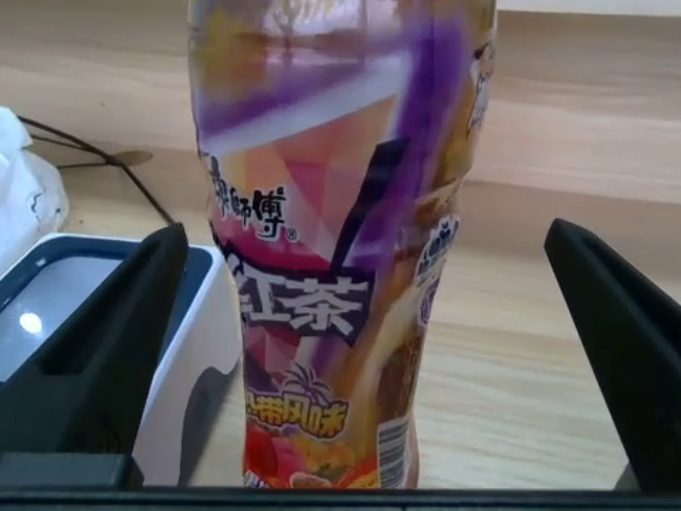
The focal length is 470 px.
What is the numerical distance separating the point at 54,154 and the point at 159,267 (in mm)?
492

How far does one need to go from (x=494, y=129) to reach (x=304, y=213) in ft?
1.30

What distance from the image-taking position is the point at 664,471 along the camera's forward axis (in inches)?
3.10

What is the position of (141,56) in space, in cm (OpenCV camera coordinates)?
(-20.4, -20.3, 46.3)

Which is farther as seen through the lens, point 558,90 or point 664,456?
point 558,90

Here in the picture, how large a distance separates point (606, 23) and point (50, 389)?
1.489 ft

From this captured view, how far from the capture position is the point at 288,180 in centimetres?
8.4

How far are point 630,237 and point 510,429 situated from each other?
9.21 inches

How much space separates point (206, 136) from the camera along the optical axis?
3.51 inches

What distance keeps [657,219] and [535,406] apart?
0.27 m

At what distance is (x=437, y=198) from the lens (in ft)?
0.30

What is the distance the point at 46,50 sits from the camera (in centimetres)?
48.5

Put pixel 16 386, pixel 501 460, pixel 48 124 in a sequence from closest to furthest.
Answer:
pixel 16 386 → pixel 501 460 → pixel 48 124

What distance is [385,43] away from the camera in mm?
71

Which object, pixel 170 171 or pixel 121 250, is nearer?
pixel 121 250

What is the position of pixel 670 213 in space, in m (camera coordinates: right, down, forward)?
(0.287, -0.036, 0.401)

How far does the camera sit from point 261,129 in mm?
80

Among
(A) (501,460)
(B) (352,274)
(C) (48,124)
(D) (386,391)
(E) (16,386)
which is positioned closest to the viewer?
(E) (16,386)

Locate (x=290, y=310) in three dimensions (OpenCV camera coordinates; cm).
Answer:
(-1.1, 1.2, 10.2)

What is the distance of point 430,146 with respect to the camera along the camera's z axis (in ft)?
0.28

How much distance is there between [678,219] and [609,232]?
0.07 m

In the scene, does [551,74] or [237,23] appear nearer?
[237,23]

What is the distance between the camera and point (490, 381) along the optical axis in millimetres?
238
